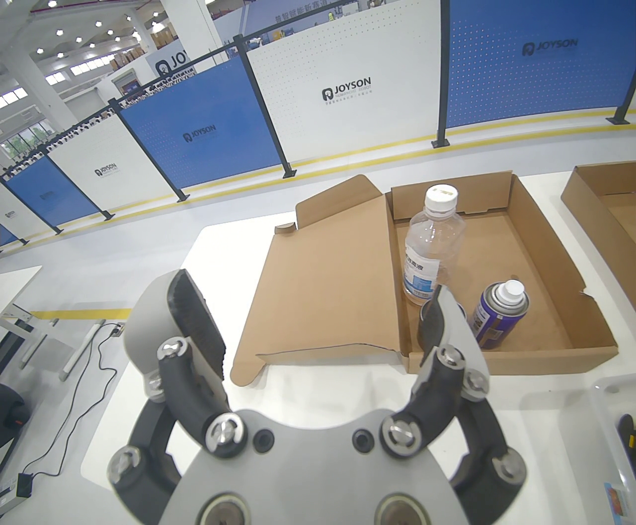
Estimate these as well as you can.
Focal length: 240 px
Q: How much distance separates the camera from the blue spray can seen at column 498, row 312?
A: Around 0.24 m.
Q: How much distance separates the camera from the open brown cardboard box seen at column 511, row 356?
A: Around 0.23 m.
Q: How much distance separates the camera from pixel column 326, row 149?
A: Around 2.31 m.
Q: How much distance separates the camera from pixel column 103, row 42?
A: Around 2.90 m.
Q: How much distance separates the camera from the white cap seen at column 441, row 199?
A: Around 0.23 m.
Q: How much distance separates the camera from pixel column 250, row 247?
A: Around 0.57 m.
